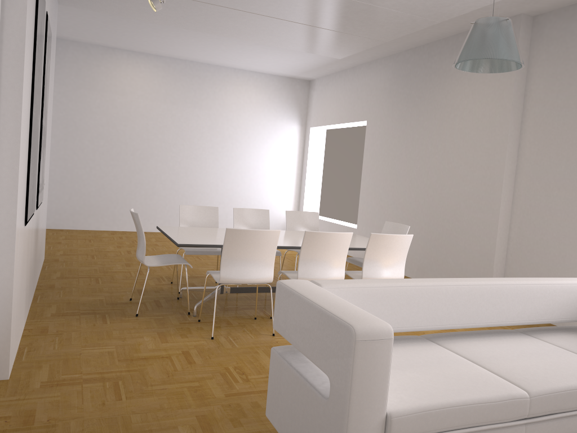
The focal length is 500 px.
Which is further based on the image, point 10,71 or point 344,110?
point 344,110

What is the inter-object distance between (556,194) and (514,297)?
304cm

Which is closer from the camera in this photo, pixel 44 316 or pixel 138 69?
pixel 44 316

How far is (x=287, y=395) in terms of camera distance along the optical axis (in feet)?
7.80

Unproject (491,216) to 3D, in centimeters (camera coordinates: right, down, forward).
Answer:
(249, 12, 612)

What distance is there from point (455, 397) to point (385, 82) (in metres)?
6.98

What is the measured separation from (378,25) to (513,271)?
135 inches

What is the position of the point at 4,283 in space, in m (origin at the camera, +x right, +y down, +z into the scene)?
(-1.71, 0.47, 3.01)

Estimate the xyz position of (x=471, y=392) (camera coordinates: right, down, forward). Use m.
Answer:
(0.80, 0.81, 2.17)

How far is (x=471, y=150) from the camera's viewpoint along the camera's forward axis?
6.49m

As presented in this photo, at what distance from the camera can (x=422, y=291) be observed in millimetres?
2762

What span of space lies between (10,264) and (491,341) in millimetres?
2894

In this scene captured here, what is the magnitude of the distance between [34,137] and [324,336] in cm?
281

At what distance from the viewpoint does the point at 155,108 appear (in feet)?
32.5

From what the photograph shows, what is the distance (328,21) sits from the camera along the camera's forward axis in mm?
6196

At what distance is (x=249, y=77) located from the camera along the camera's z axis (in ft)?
34.8

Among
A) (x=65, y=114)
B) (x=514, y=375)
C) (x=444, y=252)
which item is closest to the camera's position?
(x=514, y=375)

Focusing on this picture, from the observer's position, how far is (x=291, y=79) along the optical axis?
36.0 ft

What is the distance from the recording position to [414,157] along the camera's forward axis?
7576mm

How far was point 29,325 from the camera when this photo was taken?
405 cm

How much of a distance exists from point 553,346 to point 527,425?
839 mm

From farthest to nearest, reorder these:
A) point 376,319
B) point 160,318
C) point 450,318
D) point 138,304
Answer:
point 138,304, point 160,318, point 450,318, point 376,319

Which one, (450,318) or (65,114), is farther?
(65,114)
